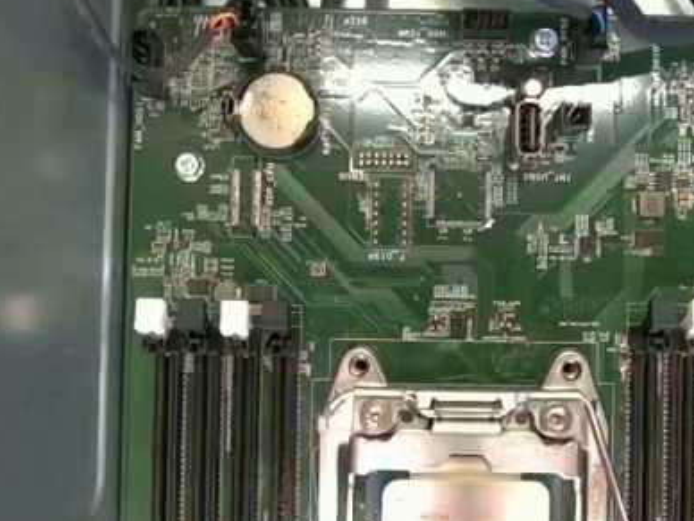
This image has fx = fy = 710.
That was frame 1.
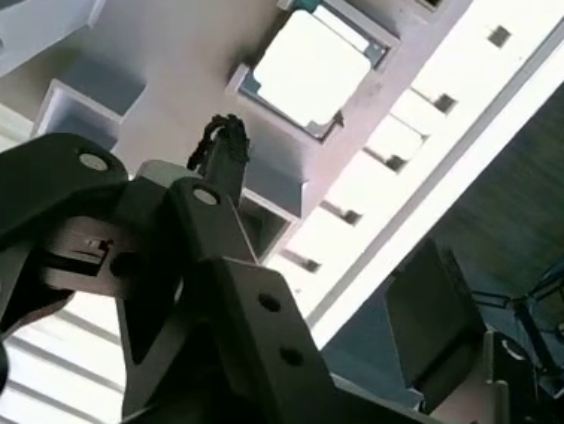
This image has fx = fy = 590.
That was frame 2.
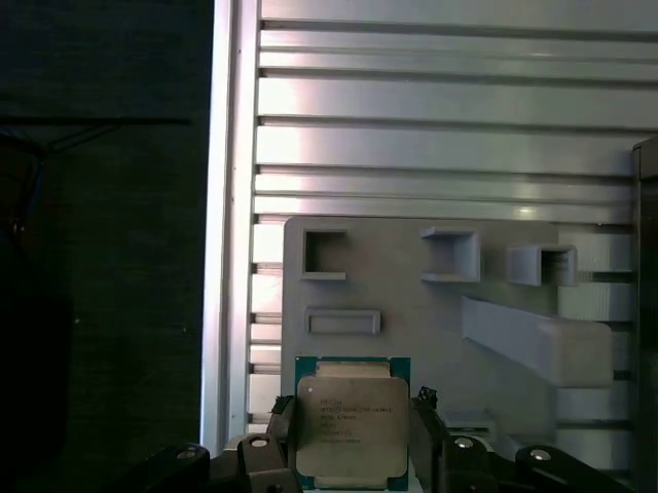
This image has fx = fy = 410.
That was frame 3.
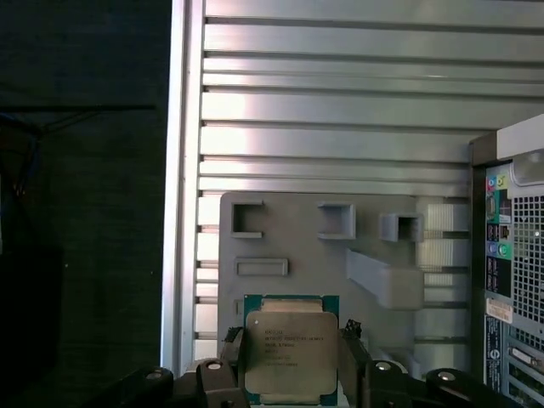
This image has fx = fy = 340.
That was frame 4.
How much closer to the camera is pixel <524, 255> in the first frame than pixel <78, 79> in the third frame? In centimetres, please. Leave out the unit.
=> 99.5
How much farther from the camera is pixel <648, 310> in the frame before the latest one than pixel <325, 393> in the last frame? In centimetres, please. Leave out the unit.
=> 15.4
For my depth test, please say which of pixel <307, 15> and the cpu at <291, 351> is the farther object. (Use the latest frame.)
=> pixel <307, 15>
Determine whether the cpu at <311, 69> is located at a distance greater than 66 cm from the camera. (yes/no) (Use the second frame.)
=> no
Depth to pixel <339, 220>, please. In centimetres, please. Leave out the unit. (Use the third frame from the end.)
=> 33.7
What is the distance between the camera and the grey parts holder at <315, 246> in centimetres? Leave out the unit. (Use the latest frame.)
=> 37.1
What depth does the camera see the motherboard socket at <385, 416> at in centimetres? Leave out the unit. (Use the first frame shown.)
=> 18.1
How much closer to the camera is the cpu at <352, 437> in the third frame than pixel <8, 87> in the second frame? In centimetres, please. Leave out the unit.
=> 14.8
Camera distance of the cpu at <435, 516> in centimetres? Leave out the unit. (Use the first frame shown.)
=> 17.6
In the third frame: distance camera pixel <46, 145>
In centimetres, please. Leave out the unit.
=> 104.9
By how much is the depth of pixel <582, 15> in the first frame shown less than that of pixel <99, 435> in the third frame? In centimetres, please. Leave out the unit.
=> 98.1
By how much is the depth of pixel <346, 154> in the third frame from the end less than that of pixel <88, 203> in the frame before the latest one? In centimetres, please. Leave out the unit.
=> 85.8
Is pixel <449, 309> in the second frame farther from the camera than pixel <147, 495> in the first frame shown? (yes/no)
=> no
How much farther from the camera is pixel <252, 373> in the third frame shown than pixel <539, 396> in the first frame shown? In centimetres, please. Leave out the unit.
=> 14.7
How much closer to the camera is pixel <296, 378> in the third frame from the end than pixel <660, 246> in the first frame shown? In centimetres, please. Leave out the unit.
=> 10.6
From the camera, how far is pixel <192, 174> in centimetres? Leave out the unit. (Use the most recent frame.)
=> 37.8
